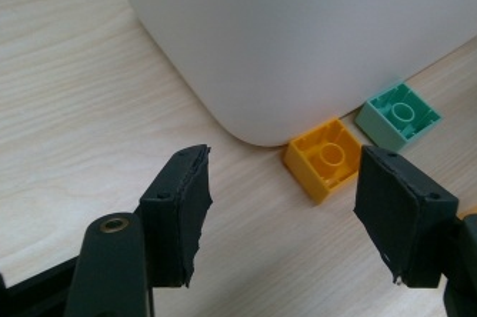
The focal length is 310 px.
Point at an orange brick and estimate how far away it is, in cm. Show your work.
Location: (323, 157)
Endpoints: (296, 179), (352, 135)
Size in pixels = sqrt((352 - 296)^2 + (179 - 135)^2) = 71 px
Actual size: about 3.7 cm
Distance from the camera = focal length * actual size / size in pixels = 310 * 3.7 / 71 = 16.2 cm
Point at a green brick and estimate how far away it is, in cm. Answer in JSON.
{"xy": [400, 114], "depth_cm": 17.9}
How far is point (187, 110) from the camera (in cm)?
18.5
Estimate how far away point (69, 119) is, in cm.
17.4
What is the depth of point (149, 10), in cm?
17.4
